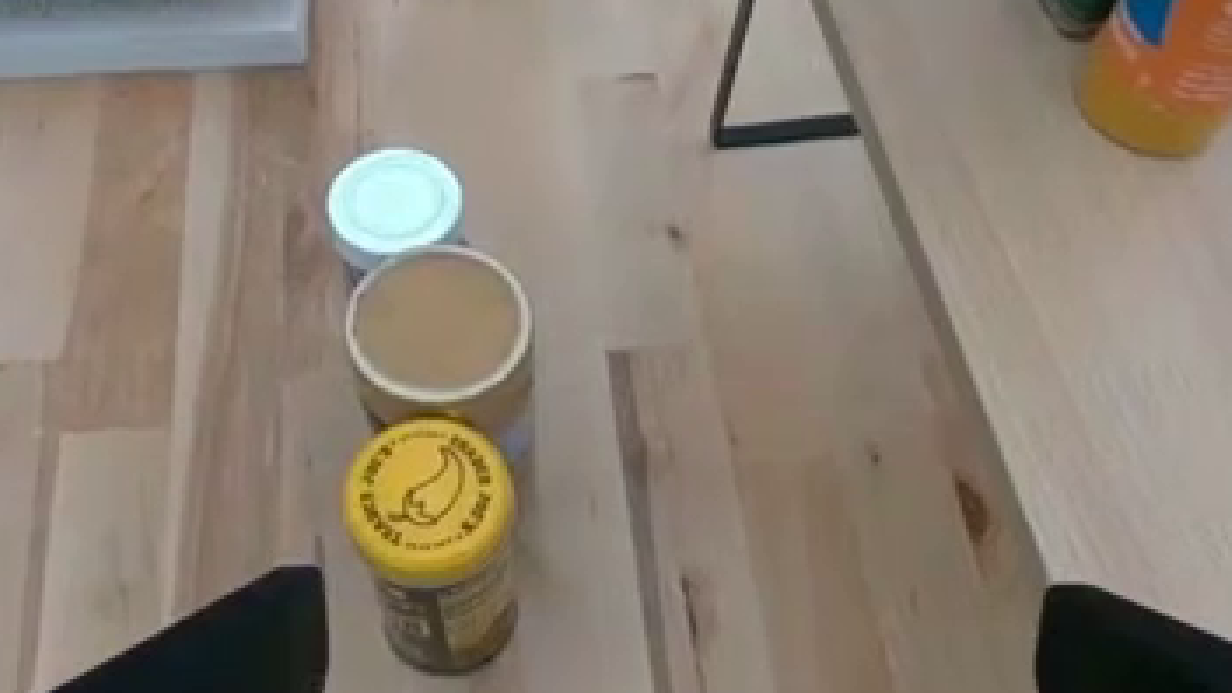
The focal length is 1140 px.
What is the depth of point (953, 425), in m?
0.47
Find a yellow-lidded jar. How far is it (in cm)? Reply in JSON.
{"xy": [425, 481], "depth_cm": 32.6}
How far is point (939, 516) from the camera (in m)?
0.45
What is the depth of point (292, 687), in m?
0.10
